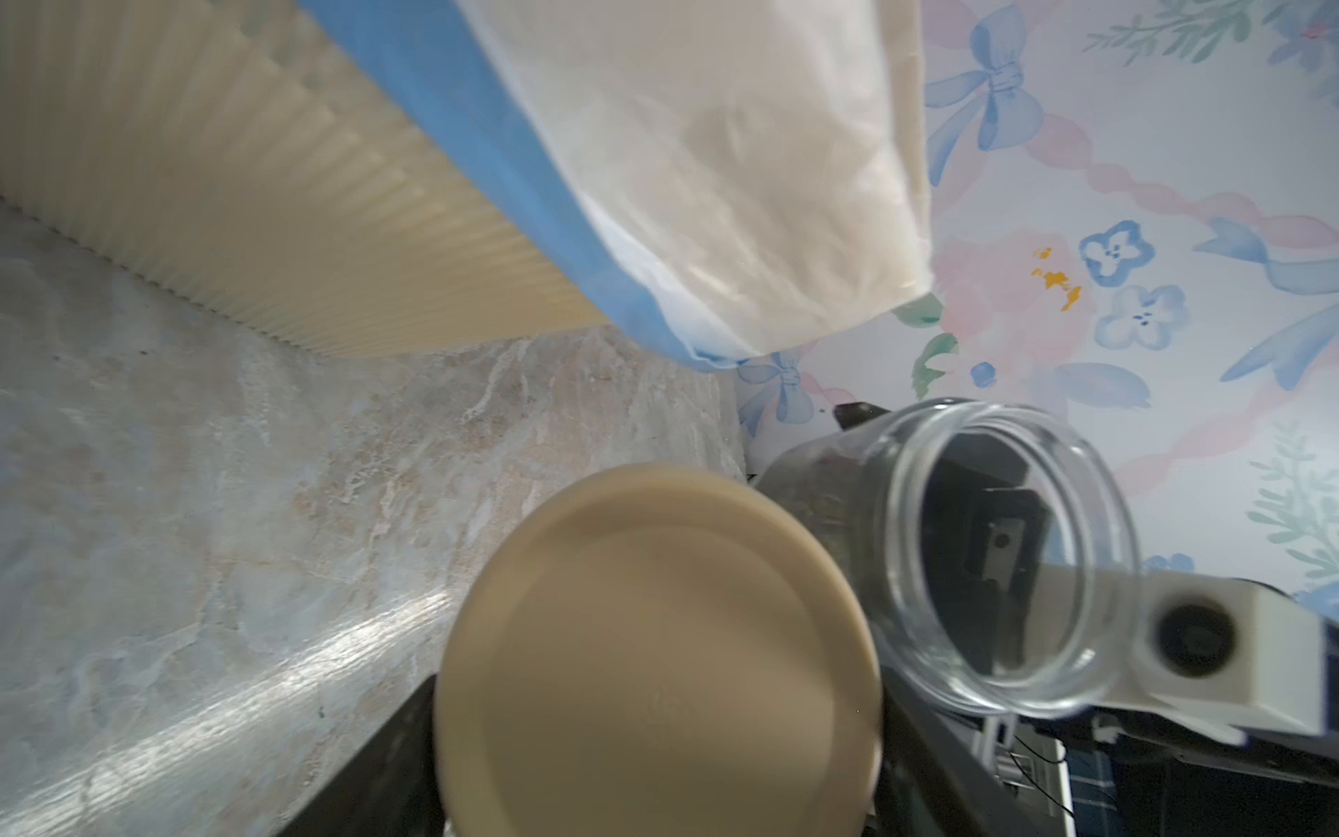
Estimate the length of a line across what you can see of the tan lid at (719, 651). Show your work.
True size: about 7.3 cm
Endpoints: (445, 651), (873, 651)
Apparent size = 873 - 445 = 428 px
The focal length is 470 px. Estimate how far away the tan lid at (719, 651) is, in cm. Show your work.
Distance from the camera = focal length * true size / apparent size = 470 * 7.3 / 428 = 8.0 cm
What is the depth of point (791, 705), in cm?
8.0
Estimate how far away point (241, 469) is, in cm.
23.7
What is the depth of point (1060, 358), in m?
0.556
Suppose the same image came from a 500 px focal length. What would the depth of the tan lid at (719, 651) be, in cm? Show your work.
Distance from the camera = focal length * true size / apparent size = 500 * 7.3 / 428 = 8.5 cm
